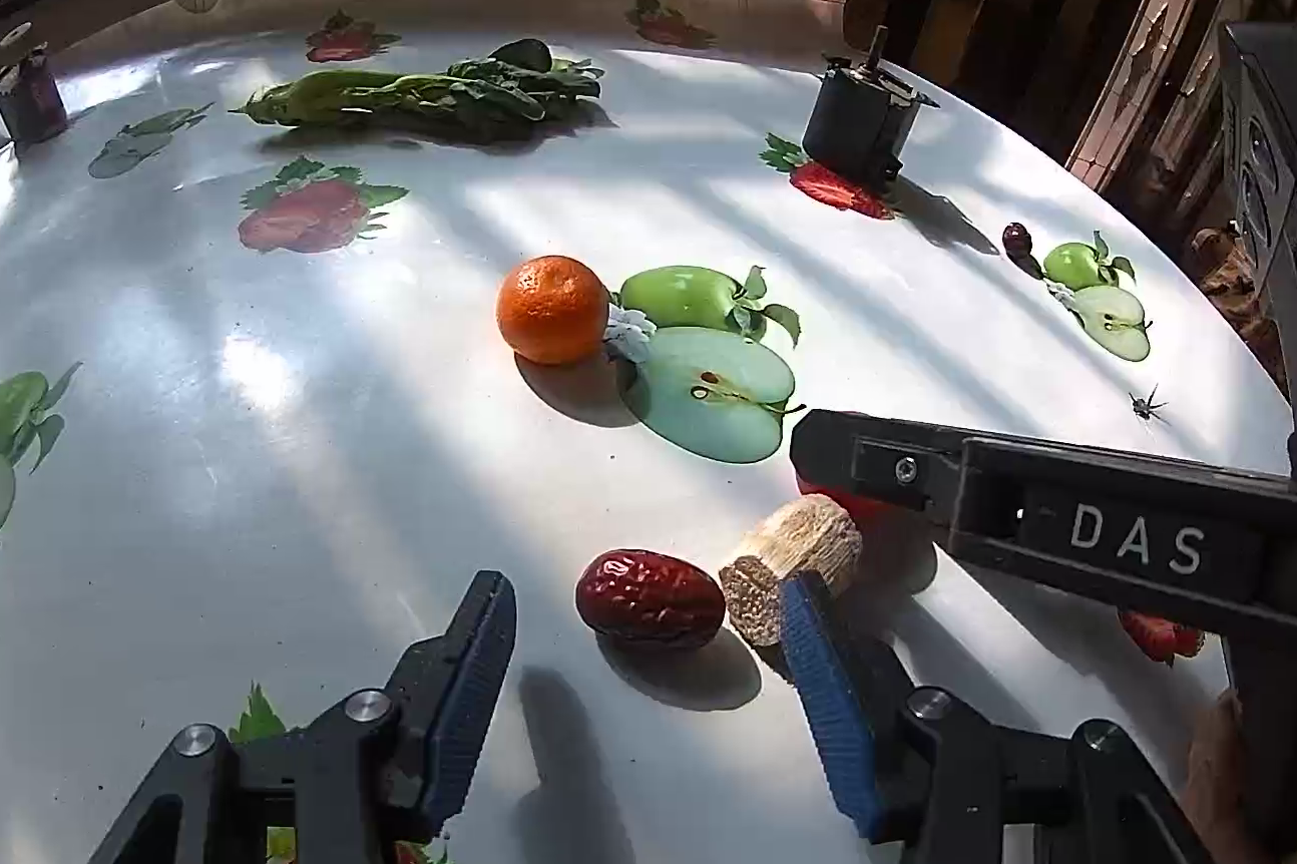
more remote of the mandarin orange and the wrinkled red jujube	mandarin orange
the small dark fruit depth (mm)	298
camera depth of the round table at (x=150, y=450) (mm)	139
